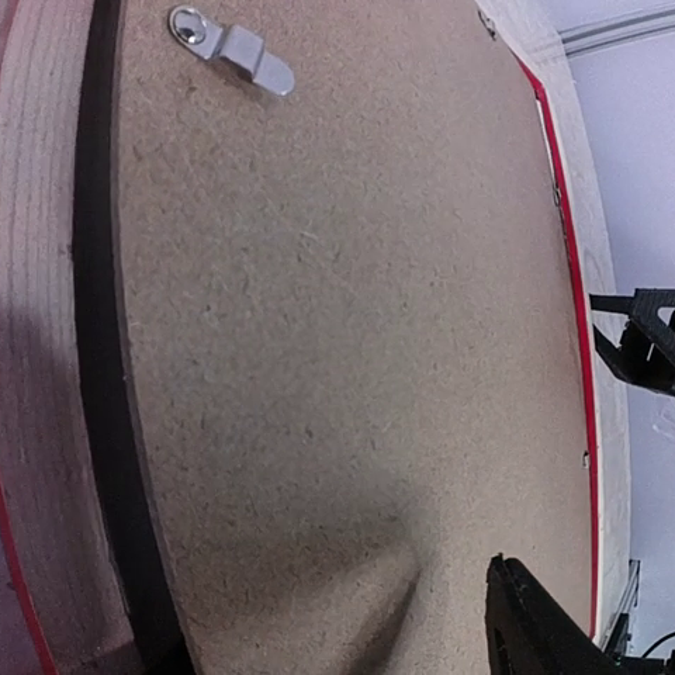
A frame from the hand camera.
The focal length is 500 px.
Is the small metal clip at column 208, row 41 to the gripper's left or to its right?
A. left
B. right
A

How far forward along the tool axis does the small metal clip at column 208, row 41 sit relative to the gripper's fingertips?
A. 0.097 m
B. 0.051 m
B

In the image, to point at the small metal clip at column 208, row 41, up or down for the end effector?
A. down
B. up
B

